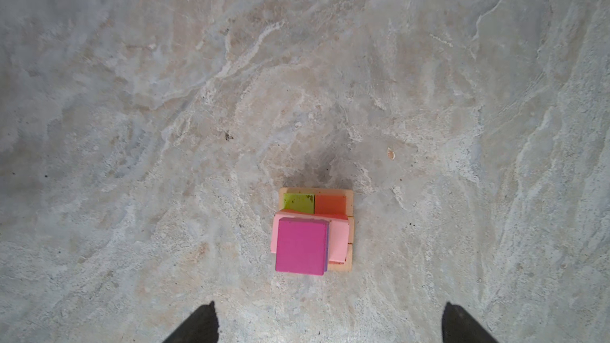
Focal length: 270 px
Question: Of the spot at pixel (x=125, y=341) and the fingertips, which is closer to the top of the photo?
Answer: The fingertips are nearer the top of the photo than the spot at pixel (x=125, y=341).

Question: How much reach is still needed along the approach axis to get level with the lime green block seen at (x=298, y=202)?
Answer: Around 15.5 cm forward.

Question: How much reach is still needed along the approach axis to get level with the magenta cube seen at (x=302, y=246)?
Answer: Around 6.7 cm forward.

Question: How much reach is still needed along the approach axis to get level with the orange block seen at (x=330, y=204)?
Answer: Around 15.3 cm forward.

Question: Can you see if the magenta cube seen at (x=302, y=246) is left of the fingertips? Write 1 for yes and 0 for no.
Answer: 1

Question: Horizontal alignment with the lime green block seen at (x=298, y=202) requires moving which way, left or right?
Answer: I'm going with left.

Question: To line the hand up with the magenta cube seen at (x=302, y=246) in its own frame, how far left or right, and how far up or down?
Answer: The sideways and vertical offset from the gripper's axis to the magenta cube seen at (x=302, y=246) is 1.4 cm left and 2.9 cm down.

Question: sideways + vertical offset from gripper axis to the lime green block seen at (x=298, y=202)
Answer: The gripper should go 2.6 cm left and 5.8 cm down.

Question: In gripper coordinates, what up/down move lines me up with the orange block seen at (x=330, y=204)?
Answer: The up/down offset of the orange block seen at (x=330, y=204) from the tool axis, in the gripper frame, is 5.9 cm down.

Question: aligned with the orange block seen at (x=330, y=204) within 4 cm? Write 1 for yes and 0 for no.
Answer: 0

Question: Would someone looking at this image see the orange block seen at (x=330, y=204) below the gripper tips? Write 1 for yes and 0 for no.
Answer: 0.

